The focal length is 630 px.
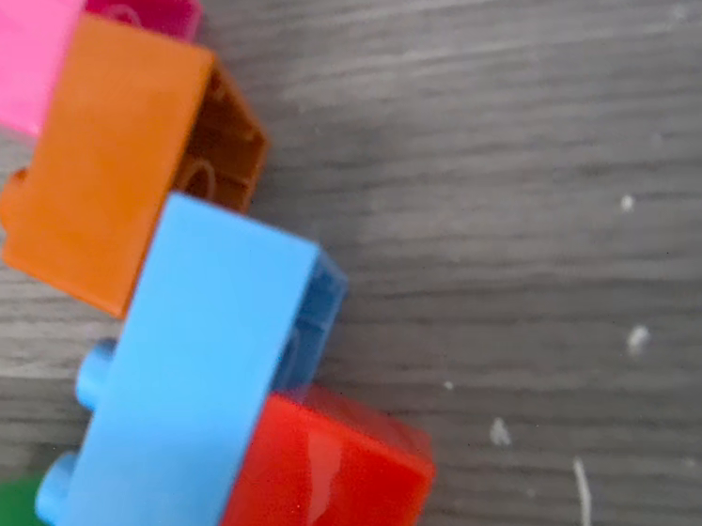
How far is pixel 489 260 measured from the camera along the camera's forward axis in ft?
0.318

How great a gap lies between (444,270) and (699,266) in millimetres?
31

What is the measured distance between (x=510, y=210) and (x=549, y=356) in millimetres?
20

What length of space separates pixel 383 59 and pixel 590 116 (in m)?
0.030

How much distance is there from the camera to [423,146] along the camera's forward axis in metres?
0.100

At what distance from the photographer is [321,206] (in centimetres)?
10.0

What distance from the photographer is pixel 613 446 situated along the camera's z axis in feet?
0.303

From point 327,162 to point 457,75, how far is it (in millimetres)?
21

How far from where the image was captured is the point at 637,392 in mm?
93

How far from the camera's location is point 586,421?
3.66 inches

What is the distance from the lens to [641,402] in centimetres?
9.3

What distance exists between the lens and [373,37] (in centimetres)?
10.2

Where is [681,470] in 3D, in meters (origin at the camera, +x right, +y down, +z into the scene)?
(0.042, 0.026, 0.091)

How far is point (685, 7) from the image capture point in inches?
3.86

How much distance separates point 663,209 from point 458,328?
2.9 centimetres

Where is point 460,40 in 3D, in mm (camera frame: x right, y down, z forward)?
(14, -29, 101)

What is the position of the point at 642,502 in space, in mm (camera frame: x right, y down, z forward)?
(38, 30, 91)

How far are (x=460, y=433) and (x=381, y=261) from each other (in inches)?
1.03
